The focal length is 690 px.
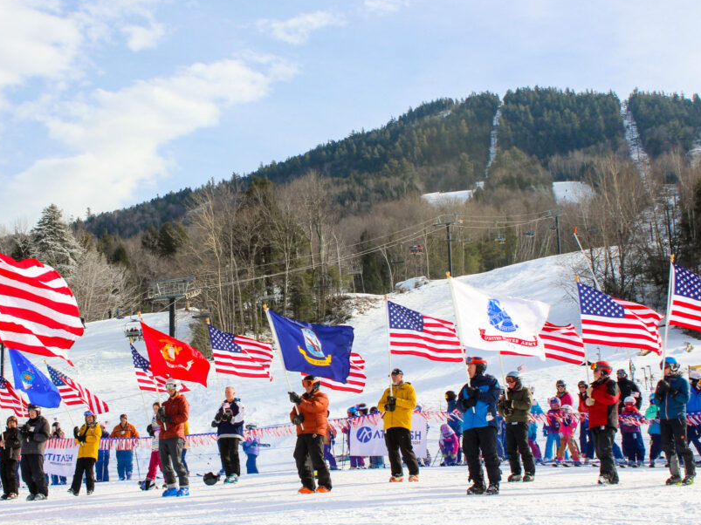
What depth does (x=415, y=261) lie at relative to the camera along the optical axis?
72.8 metres

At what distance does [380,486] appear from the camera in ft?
31.3

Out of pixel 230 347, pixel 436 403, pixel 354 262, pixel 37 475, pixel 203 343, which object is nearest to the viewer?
pixel 37 475

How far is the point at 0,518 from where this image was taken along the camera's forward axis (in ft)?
26.8

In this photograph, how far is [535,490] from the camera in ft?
28.5

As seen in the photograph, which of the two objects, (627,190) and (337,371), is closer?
(337,371)

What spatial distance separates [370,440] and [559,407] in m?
3.87

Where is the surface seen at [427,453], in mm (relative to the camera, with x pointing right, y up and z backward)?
(1652, -4143, -14913)

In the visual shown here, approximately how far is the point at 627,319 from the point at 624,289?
28.3 metres

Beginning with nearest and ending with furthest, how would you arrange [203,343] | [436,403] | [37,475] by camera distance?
[37,475], [436,403], [203,343]

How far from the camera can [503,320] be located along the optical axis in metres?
11.8

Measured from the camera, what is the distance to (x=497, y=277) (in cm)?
5014

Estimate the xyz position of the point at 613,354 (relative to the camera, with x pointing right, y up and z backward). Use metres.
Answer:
(11.32, -3.99, -30.32)

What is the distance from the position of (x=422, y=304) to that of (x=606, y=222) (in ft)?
40.2

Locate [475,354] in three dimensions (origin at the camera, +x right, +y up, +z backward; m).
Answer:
(5.76, -4.27, -32.13)

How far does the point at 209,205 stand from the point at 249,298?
7267 millimetres

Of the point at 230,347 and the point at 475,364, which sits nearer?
the point at 475,364

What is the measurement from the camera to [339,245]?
6313 centimetres

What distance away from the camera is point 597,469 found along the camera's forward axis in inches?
474

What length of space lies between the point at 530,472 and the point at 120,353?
36891mm

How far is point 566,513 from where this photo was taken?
664 cm

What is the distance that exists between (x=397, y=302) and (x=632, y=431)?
3109 cm

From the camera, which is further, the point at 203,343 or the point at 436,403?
the point at 203,343
